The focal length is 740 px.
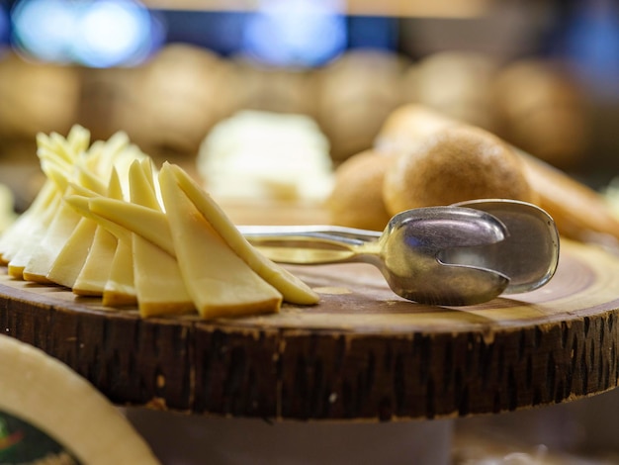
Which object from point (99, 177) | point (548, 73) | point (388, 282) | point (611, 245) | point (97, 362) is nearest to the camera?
point (97, 362)

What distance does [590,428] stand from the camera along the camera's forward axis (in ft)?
3.62

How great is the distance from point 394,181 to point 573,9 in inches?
71.2

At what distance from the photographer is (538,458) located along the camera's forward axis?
80cm

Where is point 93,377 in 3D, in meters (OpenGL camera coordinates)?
(-0.12, -0.08, -0.42)

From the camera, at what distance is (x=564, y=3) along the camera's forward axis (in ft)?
7.24

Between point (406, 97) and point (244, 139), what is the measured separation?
82 cm

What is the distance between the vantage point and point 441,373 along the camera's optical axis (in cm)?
41

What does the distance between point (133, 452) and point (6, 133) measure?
6.51 ft

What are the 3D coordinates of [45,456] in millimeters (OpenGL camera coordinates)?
(-147, -125, -412)

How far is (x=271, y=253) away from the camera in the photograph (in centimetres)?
61

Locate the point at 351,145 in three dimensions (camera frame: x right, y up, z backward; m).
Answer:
(0.12, 0.25, -2.14)

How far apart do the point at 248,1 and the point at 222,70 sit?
263mm

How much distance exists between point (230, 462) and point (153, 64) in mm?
1884

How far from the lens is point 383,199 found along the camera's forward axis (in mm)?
735

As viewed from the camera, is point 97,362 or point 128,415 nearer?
point 97,362

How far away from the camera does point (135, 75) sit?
7.25 ft

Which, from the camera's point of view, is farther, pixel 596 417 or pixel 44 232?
pixel 596 417

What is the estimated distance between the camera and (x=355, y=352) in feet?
1.29

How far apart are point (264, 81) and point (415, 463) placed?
5.77ft

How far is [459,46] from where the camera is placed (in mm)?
2340

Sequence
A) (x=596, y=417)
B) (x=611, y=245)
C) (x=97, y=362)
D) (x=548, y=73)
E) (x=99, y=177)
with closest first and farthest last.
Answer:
(x=97, y=362) → (x=99, y=177) → (x=611, y=245) → (x=596, y=417) → (x=548, y=73)

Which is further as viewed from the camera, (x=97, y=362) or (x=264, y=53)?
(x=264, y=53)
